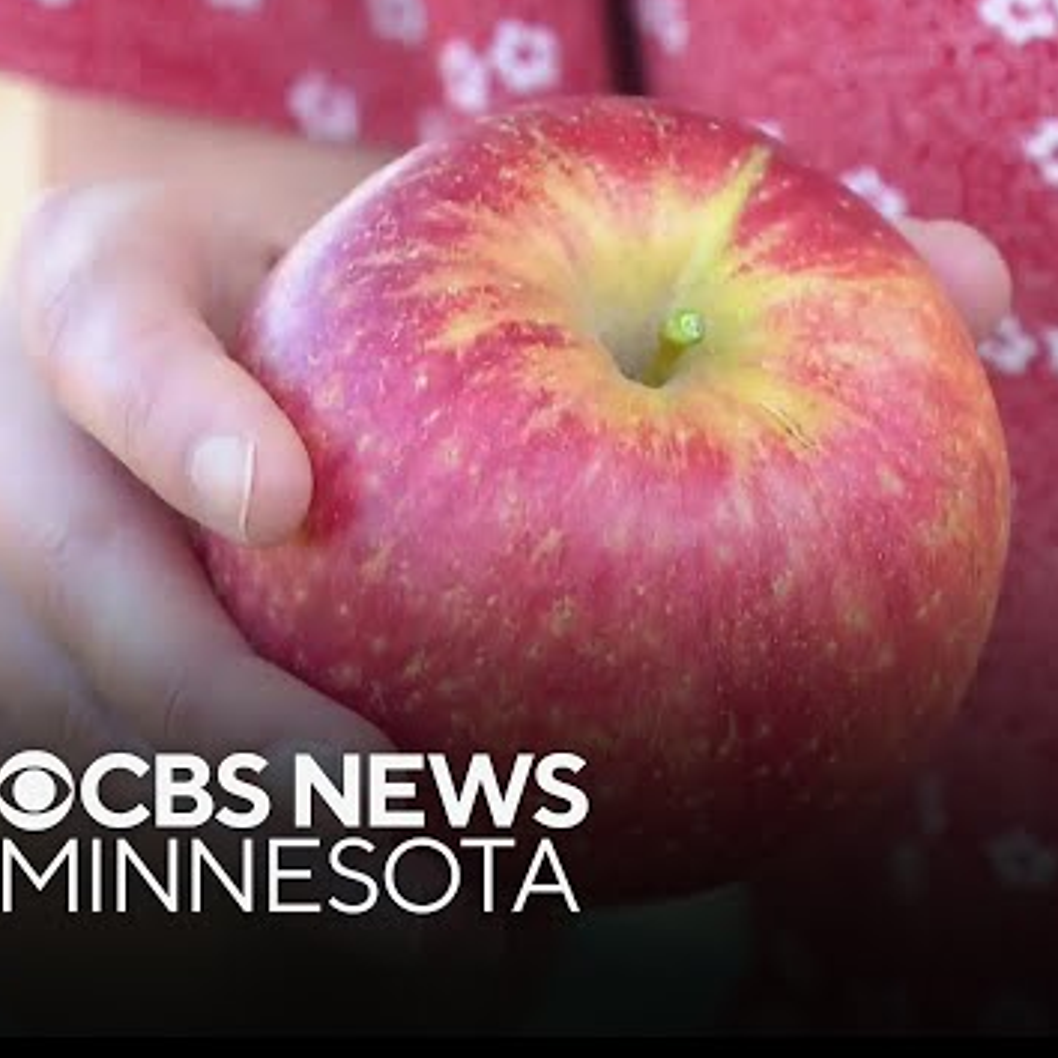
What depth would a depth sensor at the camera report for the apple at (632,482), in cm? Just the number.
33.9
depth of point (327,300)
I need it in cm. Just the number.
35.4
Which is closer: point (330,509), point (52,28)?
point (330,509)
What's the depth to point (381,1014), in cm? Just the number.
36.3
